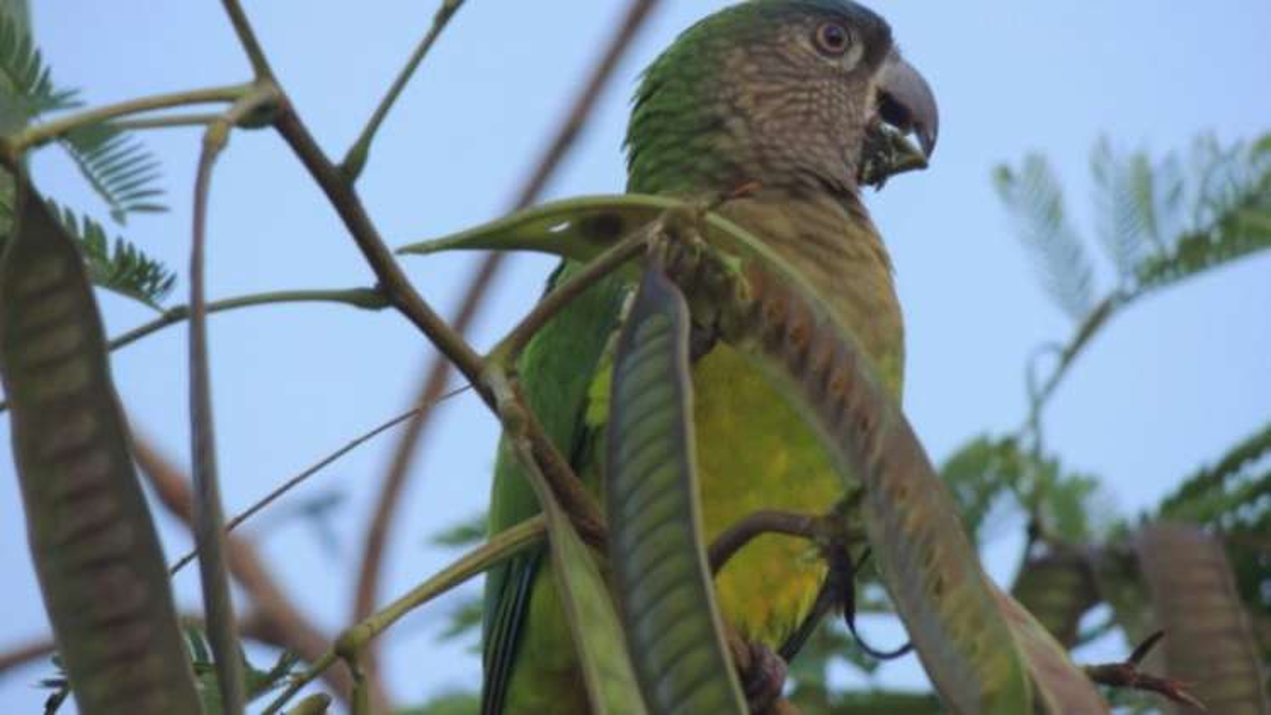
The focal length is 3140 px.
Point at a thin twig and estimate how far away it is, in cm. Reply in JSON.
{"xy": [315, 470], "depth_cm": 59.8}
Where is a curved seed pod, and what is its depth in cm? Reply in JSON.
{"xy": [846, 431], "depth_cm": 55.3}
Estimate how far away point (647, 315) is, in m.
0.556
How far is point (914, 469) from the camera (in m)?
0.547
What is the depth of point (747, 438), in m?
0.814
